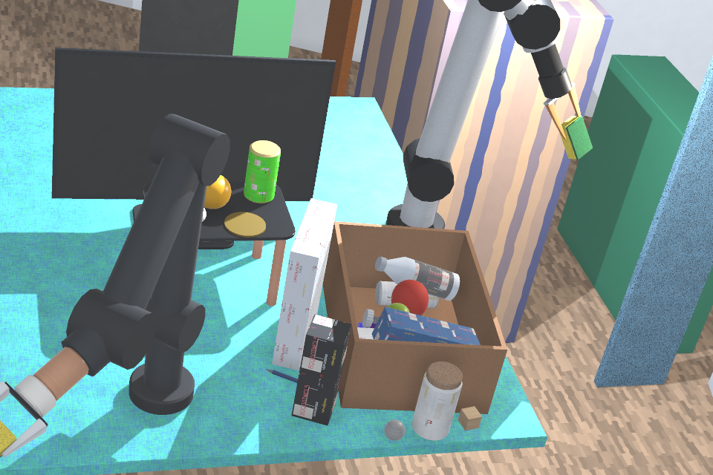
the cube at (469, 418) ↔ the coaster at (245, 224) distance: 60 centimetres
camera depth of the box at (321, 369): 222 centimetres
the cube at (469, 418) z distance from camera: 233 centimetres
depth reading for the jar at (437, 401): 224 centimetres
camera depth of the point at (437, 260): 265 centimetres
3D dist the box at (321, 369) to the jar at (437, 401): 23 centimetres
